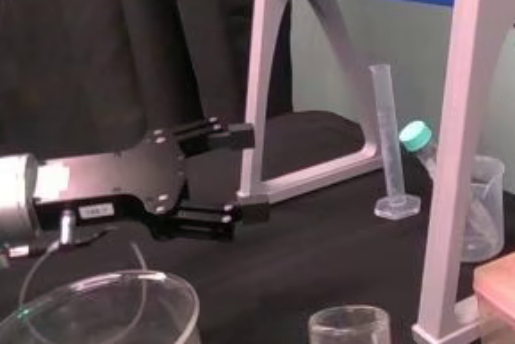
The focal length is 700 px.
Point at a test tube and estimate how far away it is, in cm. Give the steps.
Position in the image: (396, 205)
Opposite edges: (393, 87), (397, 217)
Size in the image = sqrt((397 - 393)**2 + (217 - 87)**2) = 130 px
Real size ~ 11.4 cm
Distance = focal length * real size / size in the image = 700 * 11.4 / 130 = 61.4 cm
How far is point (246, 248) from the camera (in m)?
0.602
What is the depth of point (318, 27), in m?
1.478
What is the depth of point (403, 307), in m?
0.490
